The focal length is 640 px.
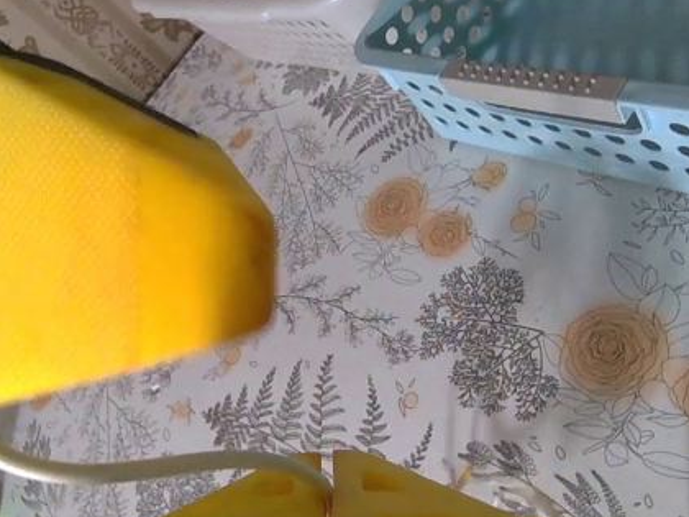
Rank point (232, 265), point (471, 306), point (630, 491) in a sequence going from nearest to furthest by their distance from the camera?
point (232, 265)
point (630, 491)
point (471, 306)

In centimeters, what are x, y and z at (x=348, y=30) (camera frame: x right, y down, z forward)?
(0.2, -12.2, 33.9)

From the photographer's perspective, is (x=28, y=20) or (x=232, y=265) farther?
(x=28, y=20)

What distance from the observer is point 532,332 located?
28.7cm

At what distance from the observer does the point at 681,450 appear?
9.24 inches

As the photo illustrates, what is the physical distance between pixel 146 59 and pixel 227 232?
2.177 feet

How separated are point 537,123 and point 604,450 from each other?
0.140 metres

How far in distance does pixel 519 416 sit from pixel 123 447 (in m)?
0.247

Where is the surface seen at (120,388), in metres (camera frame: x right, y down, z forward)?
(-0.150, 0.086, 0.424)

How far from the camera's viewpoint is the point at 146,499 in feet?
1.186

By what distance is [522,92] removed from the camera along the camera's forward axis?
24.7 centimetres

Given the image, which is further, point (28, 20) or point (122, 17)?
point (122, 17)

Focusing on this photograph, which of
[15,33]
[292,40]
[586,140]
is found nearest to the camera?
[586,140]

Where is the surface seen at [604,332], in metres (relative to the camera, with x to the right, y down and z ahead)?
(0.107, 0.030, 0.270)

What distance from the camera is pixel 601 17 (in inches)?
13.74

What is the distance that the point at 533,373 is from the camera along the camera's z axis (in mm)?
277

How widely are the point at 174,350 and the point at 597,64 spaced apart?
316mm

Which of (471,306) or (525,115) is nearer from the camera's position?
(525,115)

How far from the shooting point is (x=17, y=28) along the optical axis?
1.933 feet

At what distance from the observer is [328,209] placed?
398 millimetres

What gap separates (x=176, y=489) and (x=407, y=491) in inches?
12.20

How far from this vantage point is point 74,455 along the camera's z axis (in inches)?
16.35

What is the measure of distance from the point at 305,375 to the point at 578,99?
0.195m
